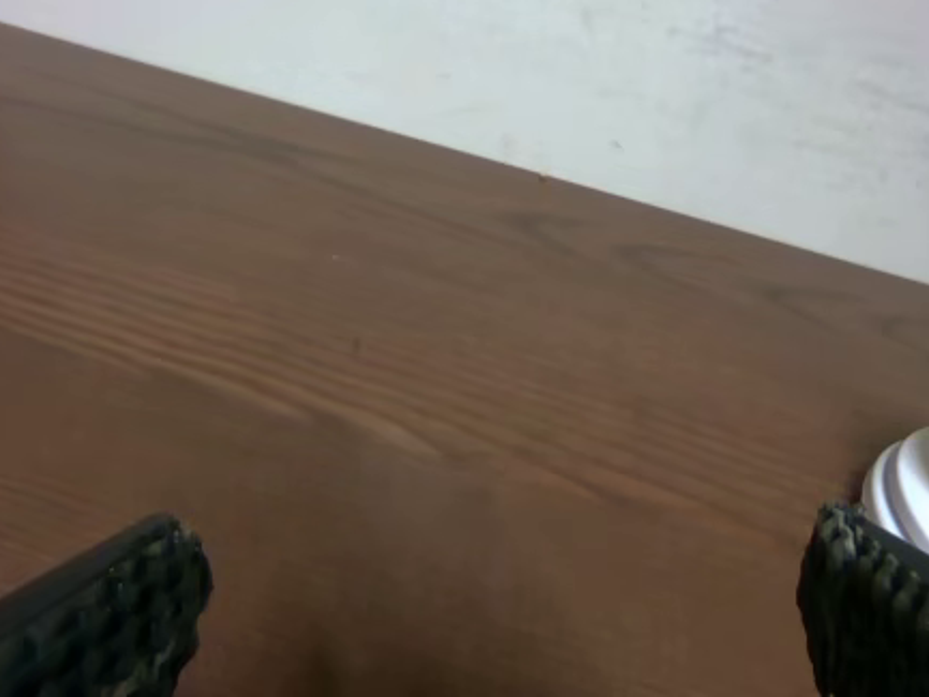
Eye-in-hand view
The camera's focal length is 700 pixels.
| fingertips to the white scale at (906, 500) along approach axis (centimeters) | 17.4 |
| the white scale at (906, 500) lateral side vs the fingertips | right |
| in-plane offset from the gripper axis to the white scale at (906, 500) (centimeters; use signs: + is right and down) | 18.1, 14.3 |
